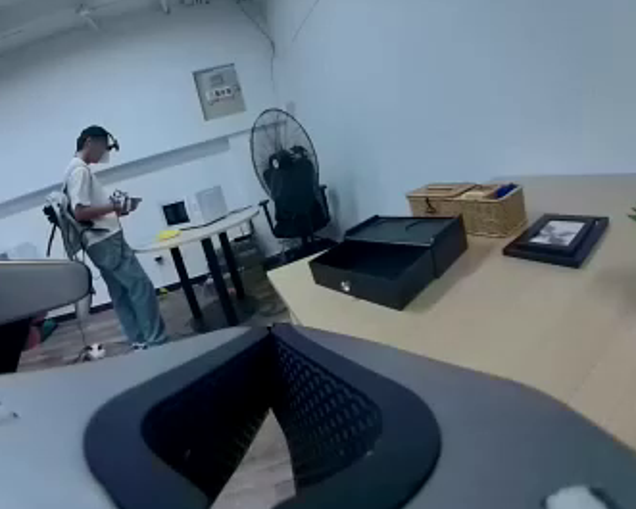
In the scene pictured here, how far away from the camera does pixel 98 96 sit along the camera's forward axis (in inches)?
82.55

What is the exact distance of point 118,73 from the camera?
6.883 ft

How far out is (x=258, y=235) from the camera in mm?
2979

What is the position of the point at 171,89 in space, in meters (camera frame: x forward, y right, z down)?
(2.340, -1.455, -1.618)

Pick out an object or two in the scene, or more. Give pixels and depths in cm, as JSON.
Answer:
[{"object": "black box", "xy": [402, 258], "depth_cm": 61.0}]

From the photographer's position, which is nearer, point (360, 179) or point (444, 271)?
point (444, 271)

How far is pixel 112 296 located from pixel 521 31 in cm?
256.9

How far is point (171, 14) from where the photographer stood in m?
2.098

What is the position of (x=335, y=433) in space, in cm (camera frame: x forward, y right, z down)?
(7.7, 0.6, 4.9)

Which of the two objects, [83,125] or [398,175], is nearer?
[398,175]

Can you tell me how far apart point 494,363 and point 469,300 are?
14.3 centimetres

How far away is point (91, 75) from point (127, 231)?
1.690m

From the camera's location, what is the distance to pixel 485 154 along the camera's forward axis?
3.640 ft

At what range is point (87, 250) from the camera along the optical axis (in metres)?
1.501

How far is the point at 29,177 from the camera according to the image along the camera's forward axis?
6.706ft

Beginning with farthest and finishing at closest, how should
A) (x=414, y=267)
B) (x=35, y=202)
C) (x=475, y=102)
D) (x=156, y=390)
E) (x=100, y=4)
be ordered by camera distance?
(x=35, y=202) > (x=100, y=4) > (x=475, y=102) > (x=414, y=267) > (x=156, y=390)

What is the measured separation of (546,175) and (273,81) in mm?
2700

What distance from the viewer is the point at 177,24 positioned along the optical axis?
2.153 metres
